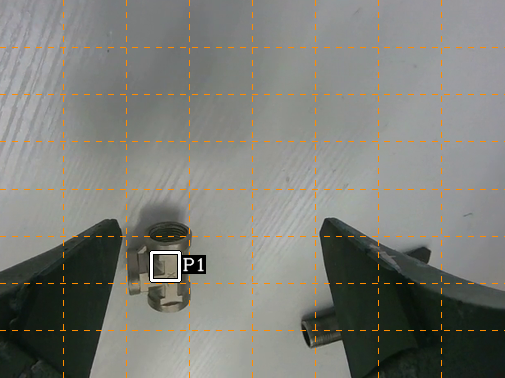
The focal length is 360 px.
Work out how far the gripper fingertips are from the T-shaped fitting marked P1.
5.7 centimetres
